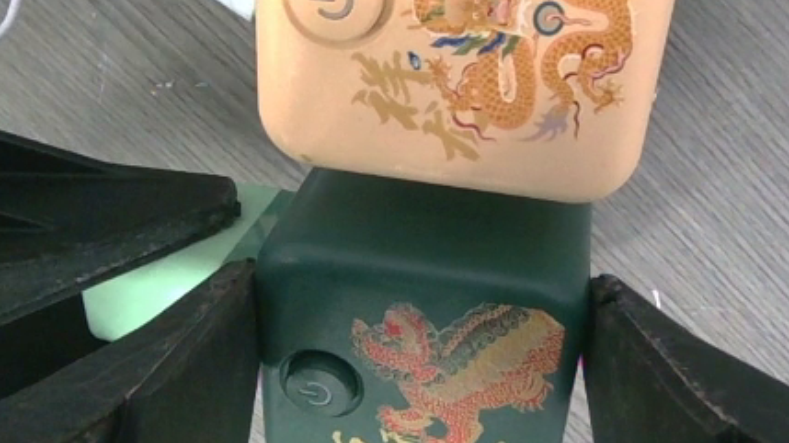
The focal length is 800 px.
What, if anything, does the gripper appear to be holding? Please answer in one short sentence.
The gripper appears to be holding a dark green, block-shaped object with a power button and a decorative creature printed on it.
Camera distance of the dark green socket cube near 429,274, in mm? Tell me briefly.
Somewhere near 127 mm.
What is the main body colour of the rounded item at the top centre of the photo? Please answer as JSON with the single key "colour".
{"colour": "peach"}
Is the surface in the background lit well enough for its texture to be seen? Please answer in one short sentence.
Yes, the lighting is sufficient to show the fine lines on the background surface.
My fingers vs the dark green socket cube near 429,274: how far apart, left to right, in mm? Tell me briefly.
Looks like 1 mm to the right.
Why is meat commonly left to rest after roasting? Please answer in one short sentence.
Resting helps the meat retain more of its juices when it is carved.
